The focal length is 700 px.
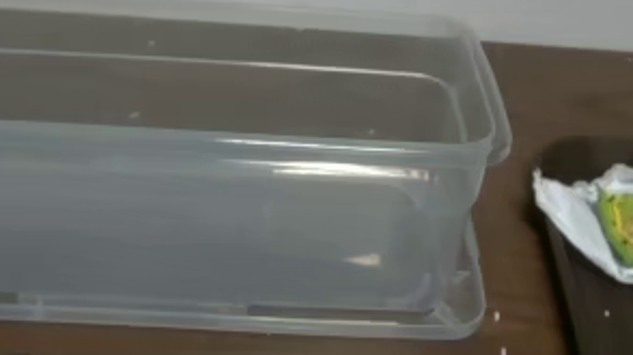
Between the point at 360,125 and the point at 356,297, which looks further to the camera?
the point at 360,125

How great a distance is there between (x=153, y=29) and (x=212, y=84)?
0.043 m

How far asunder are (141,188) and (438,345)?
155 mm

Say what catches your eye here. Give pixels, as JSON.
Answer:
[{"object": "clear tub", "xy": [123, 155]}]

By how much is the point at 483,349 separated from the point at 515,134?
20.4cm

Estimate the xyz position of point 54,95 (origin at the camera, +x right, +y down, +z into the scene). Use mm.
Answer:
(-145, -46, 391)

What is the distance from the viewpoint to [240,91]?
0.385 meters

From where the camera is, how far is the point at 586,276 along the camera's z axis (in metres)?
0.361

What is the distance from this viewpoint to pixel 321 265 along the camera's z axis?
327 millimetres

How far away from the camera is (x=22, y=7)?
37.1 centimetres

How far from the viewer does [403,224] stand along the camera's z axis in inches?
12.05

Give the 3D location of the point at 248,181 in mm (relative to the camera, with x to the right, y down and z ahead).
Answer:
(-27, 1, 288)

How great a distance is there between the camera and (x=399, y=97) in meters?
0.383

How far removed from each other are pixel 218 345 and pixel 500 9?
1.331 feet

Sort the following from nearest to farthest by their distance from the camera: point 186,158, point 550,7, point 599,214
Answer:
point 186,158 → point 599,214 → point 550,7

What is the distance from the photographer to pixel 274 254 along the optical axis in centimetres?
32.1

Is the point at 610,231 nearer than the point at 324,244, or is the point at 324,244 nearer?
the point at 324,244

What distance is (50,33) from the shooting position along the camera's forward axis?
37.5 centimetres
